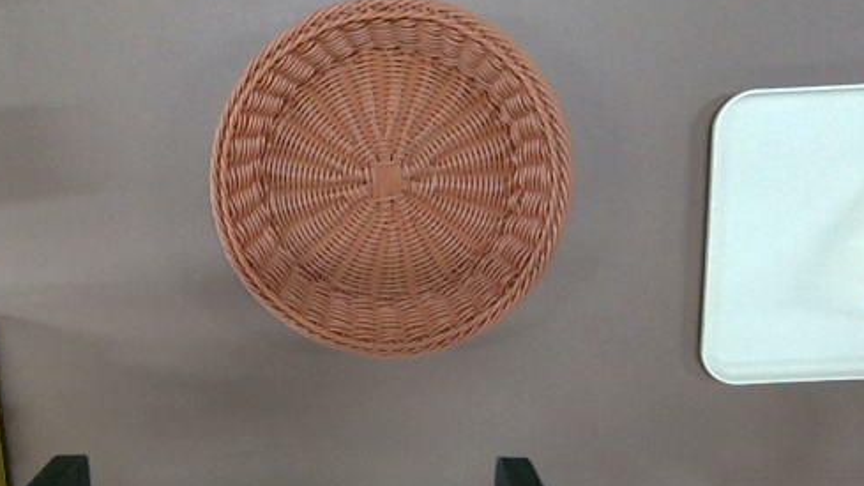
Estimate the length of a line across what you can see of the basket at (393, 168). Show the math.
Real span ~ 28.7 cm
Edges: (212, 175), (569, 175)
Apparent span = 569 - 212 = 357 px
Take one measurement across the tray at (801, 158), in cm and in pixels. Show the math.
Real span ~ 26.5 cm
Edges: (805, 89), (805, 380)
Apparent span = 380 - 89 = 291 px
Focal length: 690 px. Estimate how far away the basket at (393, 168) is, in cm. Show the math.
Depth = focal length * real span / apparent span = 690 * 28.7 / 357 = 55.5 cm
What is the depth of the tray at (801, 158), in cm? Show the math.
Depth = focal length * real span / apparent span = 690 * 26.5 / 291 = 62.8 cm
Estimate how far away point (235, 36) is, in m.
0.591
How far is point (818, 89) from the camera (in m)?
0.579
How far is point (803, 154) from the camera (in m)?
0.591
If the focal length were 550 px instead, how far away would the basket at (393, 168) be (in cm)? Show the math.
Depth = focal length * real span / apparent span = 550 * 28.7 / 357 = 44.2 cm
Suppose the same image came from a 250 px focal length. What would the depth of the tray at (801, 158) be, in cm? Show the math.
Depth = focal length * real span / apparent span = 250 * 26.5 / 291 = 22.8 cm
